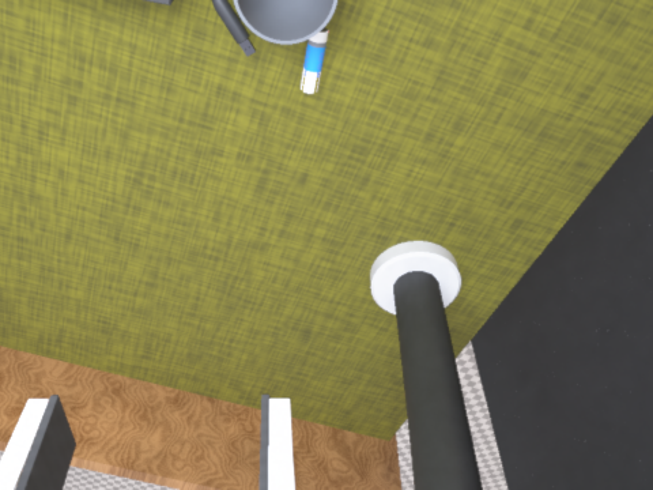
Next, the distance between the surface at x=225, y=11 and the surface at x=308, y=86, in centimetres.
8.5 centimeters
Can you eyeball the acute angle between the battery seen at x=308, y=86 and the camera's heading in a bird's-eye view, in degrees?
10°
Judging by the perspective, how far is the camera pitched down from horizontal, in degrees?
51°
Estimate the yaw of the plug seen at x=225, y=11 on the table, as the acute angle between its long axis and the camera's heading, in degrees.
29°
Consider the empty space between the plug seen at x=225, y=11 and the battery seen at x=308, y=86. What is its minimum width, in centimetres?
3.9 centimeters
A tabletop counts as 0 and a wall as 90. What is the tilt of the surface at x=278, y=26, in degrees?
85°
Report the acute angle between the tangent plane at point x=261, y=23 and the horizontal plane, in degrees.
87°
